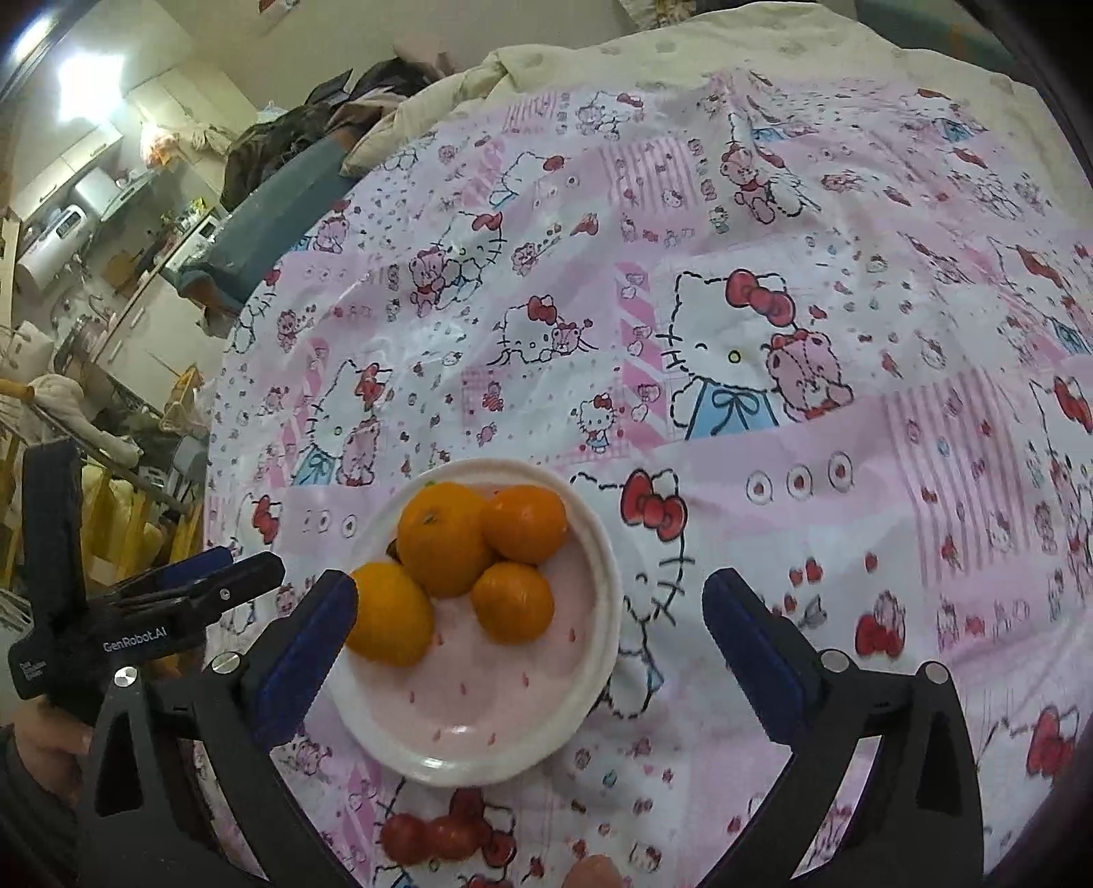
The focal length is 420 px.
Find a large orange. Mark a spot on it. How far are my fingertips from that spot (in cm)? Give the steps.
Where the fingertips would meet: pixel (533, 571), depth ~ 12.9 cm
Large orange: pixel (445, 553), depth ~ 22.0 cm
Ahead = object depth - fingertip depth = 22.0 - 12.9 = 9.1 cm
Right of the fingertips ~ -4.6 cm
Down from the fingertips ~ 1.7 cm
Total distance = sqrt(ahead**2 + right**2 + down**2) = sqrt(9.1**2 + (-4.6)**2 + 1.7**2) = 10.3 cm
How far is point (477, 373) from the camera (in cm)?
29.9
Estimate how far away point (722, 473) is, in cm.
20.2
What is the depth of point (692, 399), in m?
0.23
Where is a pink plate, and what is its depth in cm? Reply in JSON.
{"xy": [479, 710], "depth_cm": 20.3}
